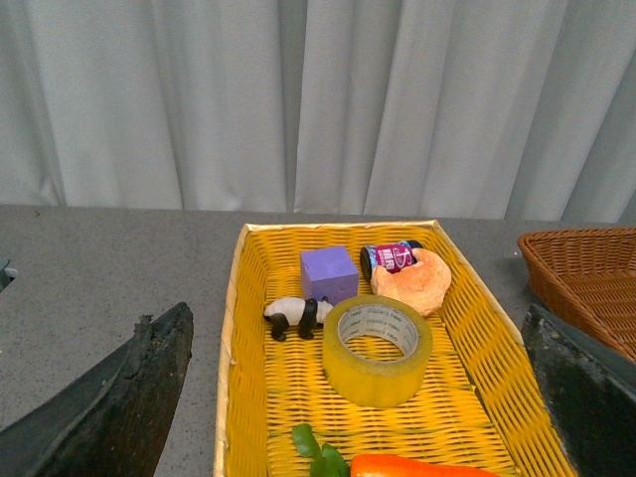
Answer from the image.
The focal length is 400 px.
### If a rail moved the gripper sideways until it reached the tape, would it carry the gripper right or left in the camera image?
right

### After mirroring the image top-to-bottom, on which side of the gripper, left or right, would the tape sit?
right

